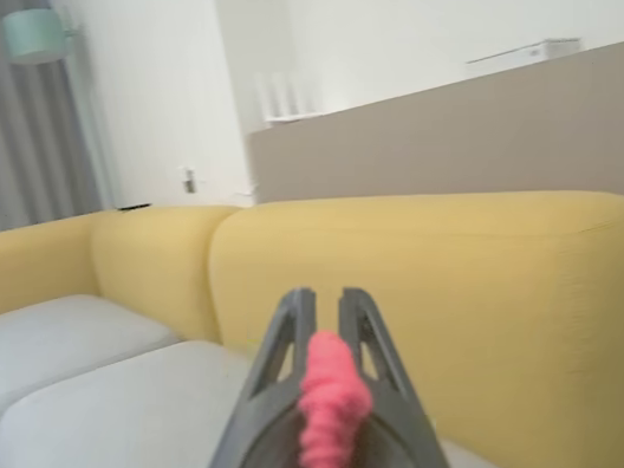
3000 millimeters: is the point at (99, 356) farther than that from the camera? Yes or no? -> no
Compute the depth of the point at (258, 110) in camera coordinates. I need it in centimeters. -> The camera is 194.3 centimeters from the point at (258, 110).
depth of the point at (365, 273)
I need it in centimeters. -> The point at (365, 273) sits about 102.9 centimeters away.
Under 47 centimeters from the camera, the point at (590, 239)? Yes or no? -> no
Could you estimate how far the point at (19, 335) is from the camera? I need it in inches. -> The depth is 76.2 inches.
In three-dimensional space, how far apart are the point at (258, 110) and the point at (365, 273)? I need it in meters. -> The distance is about 1.068 meters.
